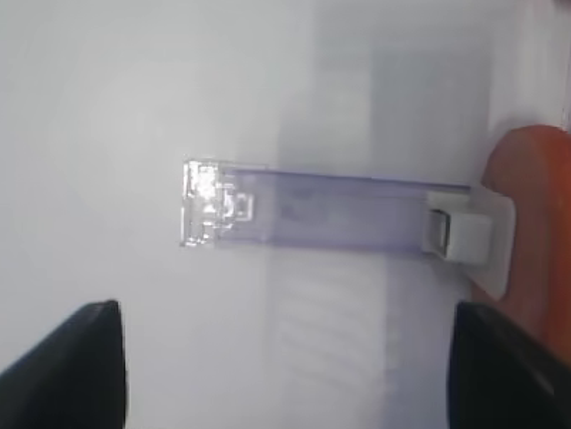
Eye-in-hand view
Compute the depth difference, pixel [419, 415] minus pixel [482, 228]. Report lengths in m.
=> 0.064
Depth comparison between pixel [423, 114] and pixel [521, 173]: which is farther?
=> pixel [423, 114]
Say whether pixel [59, 30] is located less than 0.2 metres from the camera that shot this.
=> No.
Quick one: depth of pixel [158, 278] (m)?
=> 0.320
